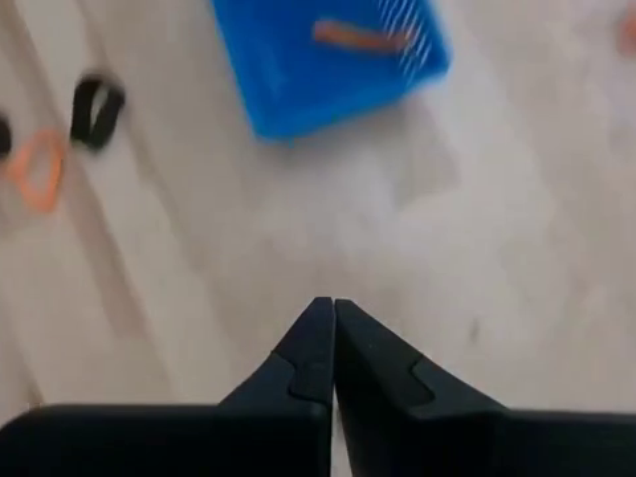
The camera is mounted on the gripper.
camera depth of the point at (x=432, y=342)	28cm
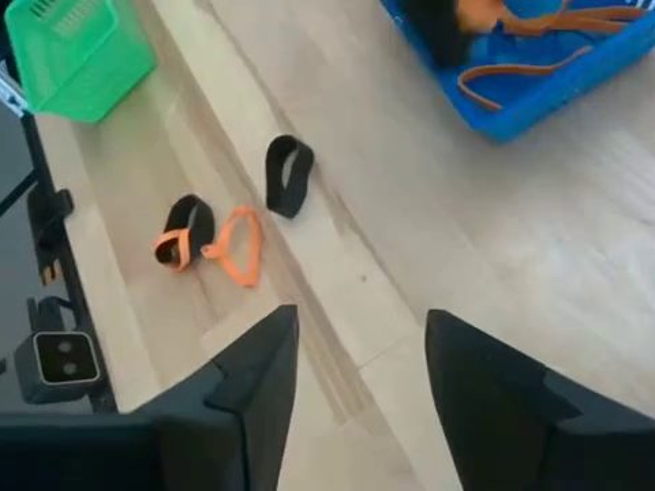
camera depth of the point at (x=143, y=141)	38cm
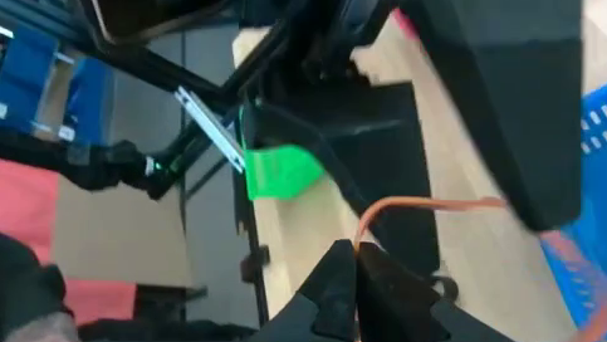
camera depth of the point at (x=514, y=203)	7cm
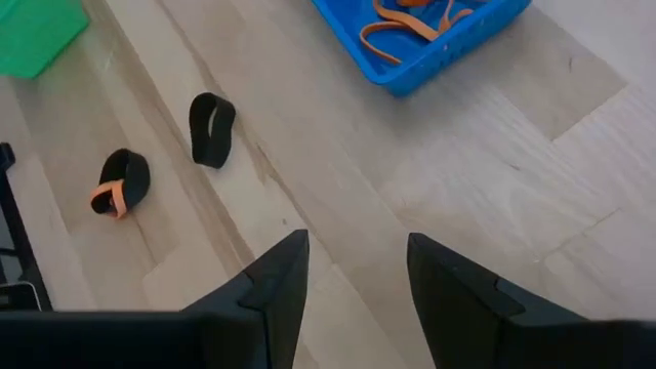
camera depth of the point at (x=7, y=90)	34cm
